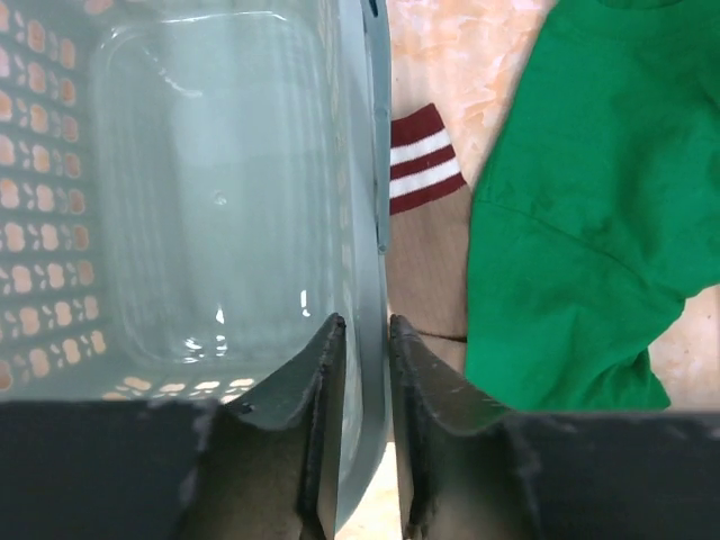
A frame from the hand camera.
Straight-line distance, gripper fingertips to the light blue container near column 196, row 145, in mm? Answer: 201 millimeters.
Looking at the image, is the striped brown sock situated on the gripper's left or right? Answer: Right.
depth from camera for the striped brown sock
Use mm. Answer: 292 millimeters.
